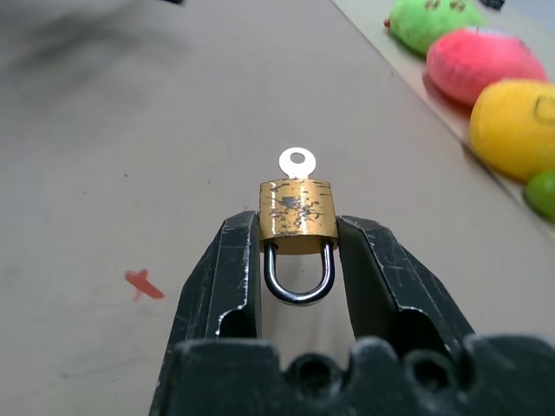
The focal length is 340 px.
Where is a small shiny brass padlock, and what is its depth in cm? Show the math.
Position in the image: (297, 212)
Opposite edges: (260, 229), (336, 224)
Size in the image = √((336 − 260)² + (229 − 224)²) = 76 px
Physical size ≈ 2.3 cm
Depth = focal length × physical size / size in the image = 340 × 2.3 / 76 = 10.3 cm
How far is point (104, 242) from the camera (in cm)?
13.2
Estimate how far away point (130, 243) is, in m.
0.13
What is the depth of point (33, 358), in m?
0.10
